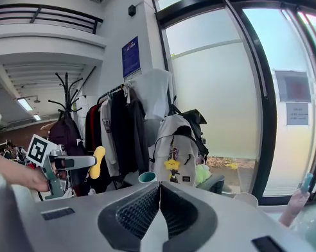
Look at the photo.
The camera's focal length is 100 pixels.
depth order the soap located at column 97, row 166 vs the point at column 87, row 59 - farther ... the point at column 87, row 59
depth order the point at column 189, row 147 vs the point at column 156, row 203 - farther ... the point at column 189, row 147
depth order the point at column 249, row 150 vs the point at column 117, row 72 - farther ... the point at column 117, row 72
